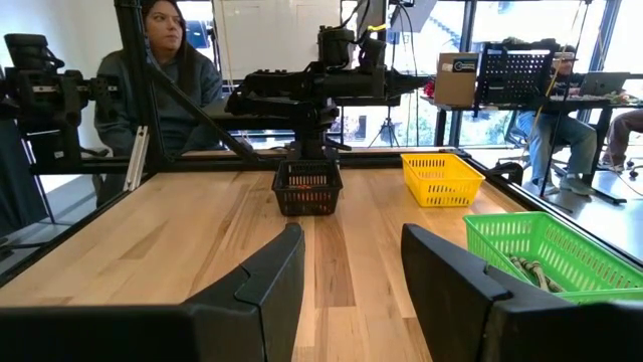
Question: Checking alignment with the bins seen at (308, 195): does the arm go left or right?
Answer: left

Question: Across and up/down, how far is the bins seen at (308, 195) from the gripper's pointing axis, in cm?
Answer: left by 4.1 centimetres, then down by 14.7 centimetres

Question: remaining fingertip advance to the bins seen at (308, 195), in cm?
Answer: 37.9 centimetres

